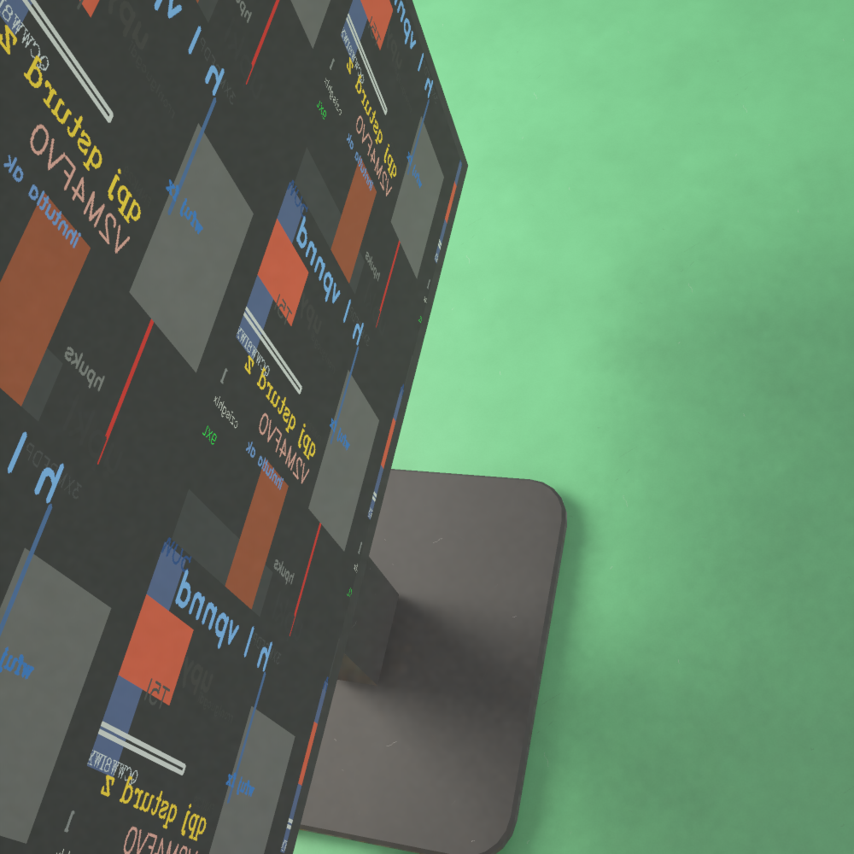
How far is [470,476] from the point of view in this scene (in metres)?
0.670

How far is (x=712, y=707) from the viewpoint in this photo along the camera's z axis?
573 millimetres

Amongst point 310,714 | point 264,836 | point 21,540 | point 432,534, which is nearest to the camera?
point 21,540

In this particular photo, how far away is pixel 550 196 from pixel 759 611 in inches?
13.21

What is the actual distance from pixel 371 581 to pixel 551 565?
10.5cm

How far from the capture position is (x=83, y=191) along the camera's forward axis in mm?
334

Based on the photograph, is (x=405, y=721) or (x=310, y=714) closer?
(x=310, y=714)

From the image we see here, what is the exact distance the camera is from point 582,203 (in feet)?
2.512

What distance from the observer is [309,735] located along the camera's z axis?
0.512 meters

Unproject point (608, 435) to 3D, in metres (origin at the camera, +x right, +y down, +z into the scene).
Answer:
(0.111, 0.005, 0.669)

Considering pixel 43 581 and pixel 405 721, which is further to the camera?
pixel 405 721

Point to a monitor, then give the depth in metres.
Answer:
(243,445), 0.437 metres

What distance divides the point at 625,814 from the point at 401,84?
1.299 ft

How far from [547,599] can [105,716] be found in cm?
31.1

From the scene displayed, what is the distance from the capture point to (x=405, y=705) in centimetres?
60.8

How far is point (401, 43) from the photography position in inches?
22.46

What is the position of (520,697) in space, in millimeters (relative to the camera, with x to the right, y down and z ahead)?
(51, 147, 593)

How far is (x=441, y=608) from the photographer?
63.1 centimetres
